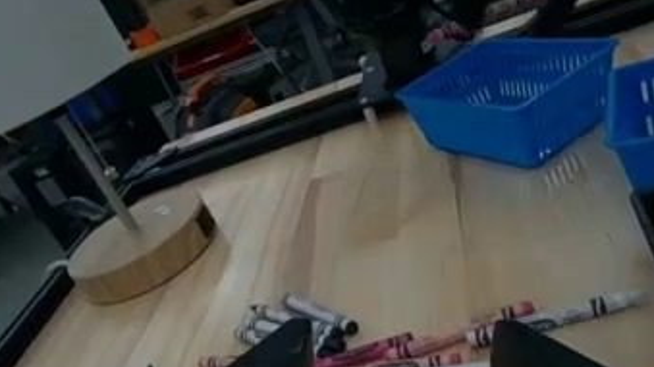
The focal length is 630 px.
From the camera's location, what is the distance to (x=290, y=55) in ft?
9.998

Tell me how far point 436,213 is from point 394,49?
0.247m

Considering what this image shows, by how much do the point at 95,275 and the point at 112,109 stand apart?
2.796 meters

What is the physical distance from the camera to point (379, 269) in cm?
42.9

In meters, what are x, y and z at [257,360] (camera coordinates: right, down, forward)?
(-0.010, 0.024, 0.085)

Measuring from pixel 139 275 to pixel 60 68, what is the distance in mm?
176

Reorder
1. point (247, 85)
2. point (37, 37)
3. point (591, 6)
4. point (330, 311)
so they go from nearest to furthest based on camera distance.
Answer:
point (330, 311), point (37, 37), point (591, 6), point (247, 85)

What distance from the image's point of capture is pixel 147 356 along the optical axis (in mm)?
450

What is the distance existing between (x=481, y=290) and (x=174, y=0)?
2735 mm

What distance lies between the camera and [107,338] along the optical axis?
500mm

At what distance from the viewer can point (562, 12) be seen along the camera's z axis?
0.629 metres

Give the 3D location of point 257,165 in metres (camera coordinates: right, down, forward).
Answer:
(-0.078, -0.020, 0.716)

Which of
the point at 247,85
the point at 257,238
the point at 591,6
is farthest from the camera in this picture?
the point at 247,85

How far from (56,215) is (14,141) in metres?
0.607

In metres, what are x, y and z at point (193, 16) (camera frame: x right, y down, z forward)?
(-0.588, -0.735, 2.878)

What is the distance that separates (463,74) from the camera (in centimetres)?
58.0

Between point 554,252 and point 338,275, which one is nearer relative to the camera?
point 554,252

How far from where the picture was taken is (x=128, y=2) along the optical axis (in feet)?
9.964

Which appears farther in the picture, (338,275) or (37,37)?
(37,37)

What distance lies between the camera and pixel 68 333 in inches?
21.07

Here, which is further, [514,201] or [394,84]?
[394,84]

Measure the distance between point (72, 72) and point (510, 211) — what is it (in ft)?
1.138

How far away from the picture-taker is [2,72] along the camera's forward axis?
0.482 meters
